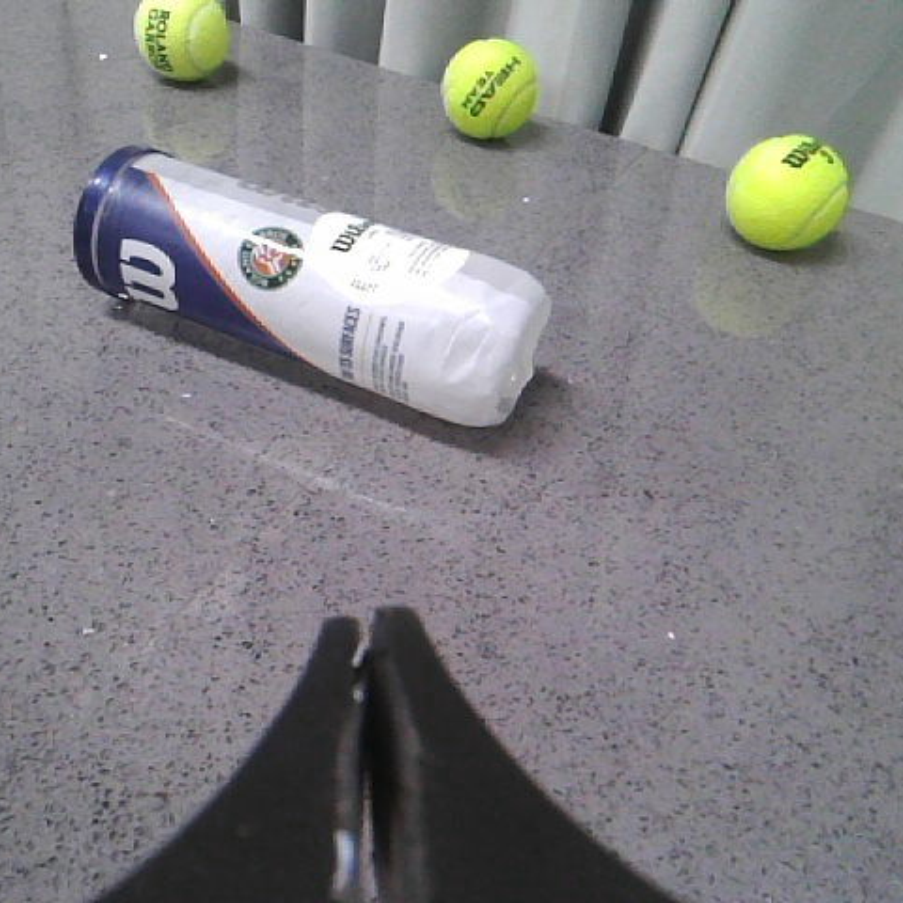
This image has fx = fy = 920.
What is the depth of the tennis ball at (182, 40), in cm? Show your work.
Real size ~ 6.6 cm
Edges: (136, 40), (228, 40)
Size in pixels = 228 - 136 = 92 px
Distance = focal length * real size / size in pixels = 920 * 6.6 / 92 = 66.0 cm
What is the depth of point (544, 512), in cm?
38.8
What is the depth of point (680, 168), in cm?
65.7
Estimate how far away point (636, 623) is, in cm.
34.8
